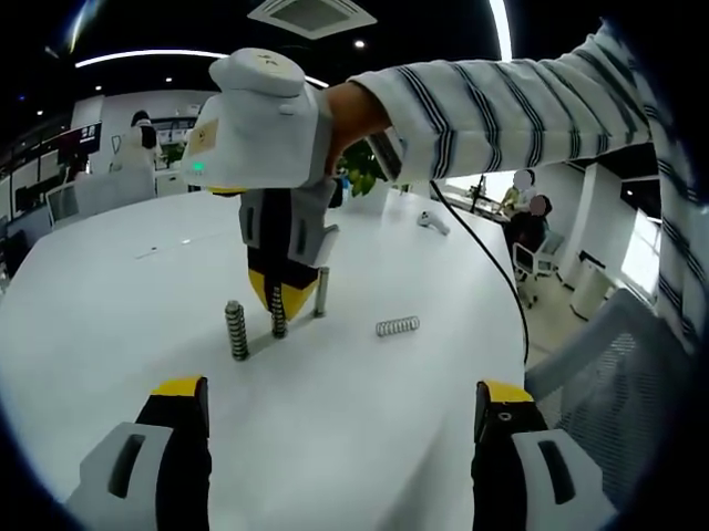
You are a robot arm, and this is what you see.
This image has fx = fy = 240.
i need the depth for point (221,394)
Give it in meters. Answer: 0.149 m
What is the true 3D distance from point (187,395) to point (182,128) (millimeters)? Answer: 6310 mm
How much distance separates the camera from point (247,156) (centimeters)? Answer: 8.7 cm
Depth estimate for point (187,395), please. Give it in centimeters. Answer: 6.7 cm
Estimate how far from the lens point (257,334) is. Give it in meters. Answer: 0.219 m
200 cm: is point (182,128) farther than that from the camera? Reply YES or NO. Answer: YES
